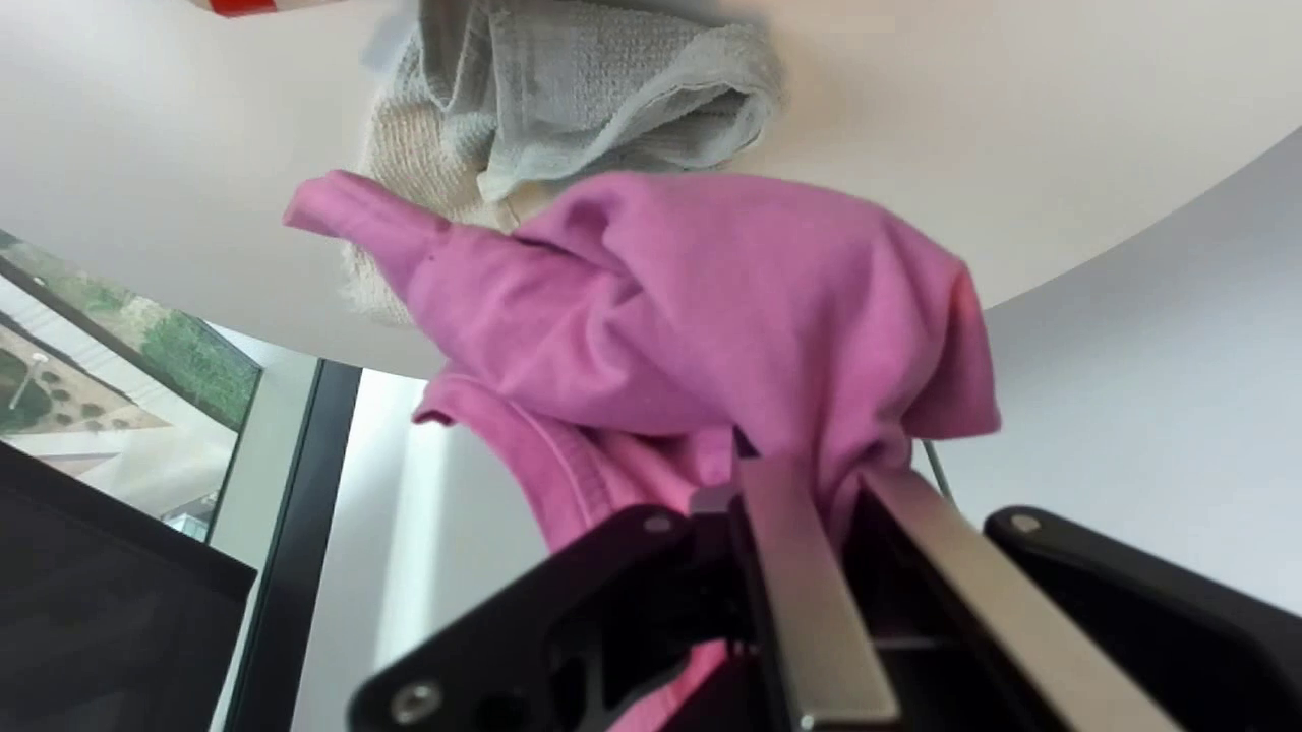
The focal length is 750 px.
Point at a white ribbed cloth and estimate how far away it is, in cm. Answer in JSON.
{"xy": [544, 89], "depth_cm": 36.1}
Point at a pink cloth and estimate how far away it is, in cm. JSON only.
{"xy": [698, 306], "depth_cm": 13.6}
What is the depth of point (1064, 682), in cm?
7.7
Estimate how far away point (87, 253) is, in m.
0.51
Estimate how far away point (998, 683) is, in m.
0.09
